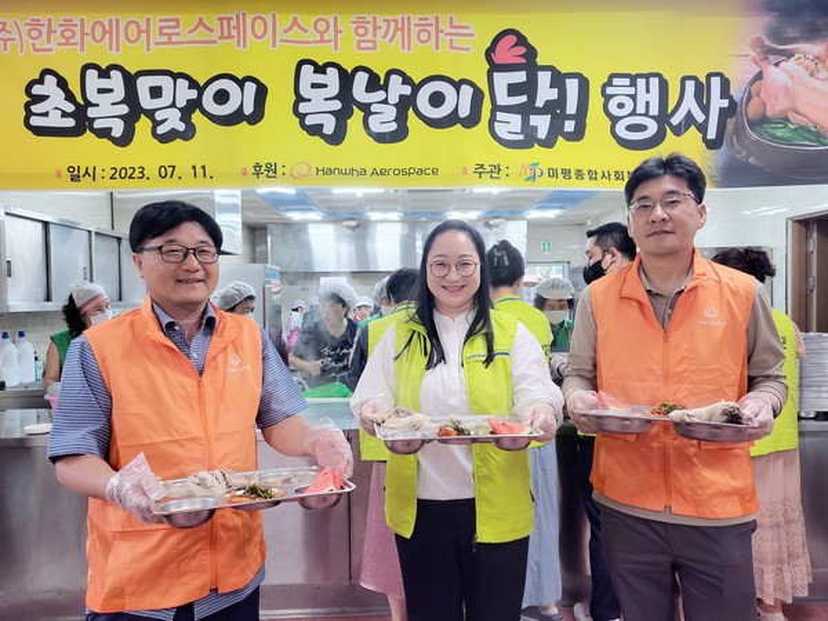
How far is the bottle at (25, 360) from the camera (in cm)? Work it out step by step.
Edges: (22, 330), (28, 383)
Real size ≈ 30.7 cm
Size in pixels = √((28 − 22)² + (383 − 330)²) = 53 px
Focal length ≈ 570 px
Distance = focal length × real size ÷ size in pixels = 570 × 30.7 ÷ 53 = 330.2 cm
